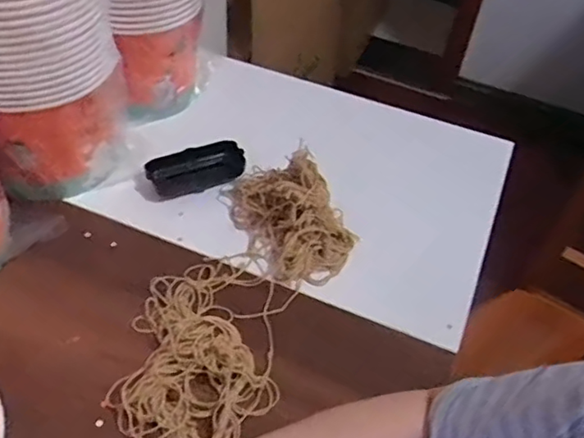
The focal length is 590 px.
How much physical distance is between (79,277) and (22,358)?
9.7cm

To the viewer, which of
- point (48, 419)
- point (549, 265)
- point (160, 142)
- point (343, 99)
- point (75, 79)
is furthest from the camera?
point (549, 265)

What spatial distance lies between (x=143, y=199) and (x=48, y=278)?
0.135 m

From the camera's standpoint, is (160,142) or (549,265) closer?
(160,142)

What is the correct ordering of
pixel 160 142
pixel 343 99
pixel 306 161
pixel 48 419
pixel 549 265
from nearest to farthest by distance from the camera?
pixel 48 419 < pixel 306 161 < pixel 160 142 < pixel 343 99 < pixel 549 265

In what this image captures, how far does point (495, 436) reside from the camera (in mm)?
348

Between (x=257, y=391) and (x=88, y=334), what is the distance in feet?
0.544

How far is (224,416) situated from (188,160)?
31.3 cm

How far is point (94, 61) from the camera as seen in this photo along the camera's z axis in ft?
1.842

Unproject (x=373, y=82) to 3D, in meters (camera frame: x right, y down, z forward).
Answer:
(0.337, -0.564, 2.441)

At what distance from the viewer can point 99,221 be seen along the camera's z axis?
0.633 metres

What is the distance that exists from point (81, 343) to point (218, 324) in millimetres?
124

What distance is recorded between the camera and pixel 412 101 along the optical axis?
2.433 m

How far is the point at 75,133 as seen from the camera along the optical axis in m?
0.588

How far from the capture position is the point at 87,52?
1.806 ft

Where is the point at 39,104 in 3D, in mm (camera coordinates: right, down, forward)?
(-231, -105, 542)

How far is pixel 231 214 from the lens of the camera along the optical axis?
0.655 m

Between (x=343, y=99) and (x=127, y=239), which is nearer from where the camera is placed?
(x=127, y=239)

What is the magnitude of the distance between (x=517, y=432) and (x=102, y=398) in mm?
330

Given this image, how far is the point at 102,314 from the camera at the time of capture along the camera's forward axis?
0.555 metres

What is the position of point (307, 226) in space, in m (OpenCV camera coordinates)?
(0.016, 0.008, 0.603)

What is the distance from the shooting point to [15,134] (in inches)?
22.01

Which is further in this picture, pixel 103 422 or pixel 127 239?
pixel 127 239
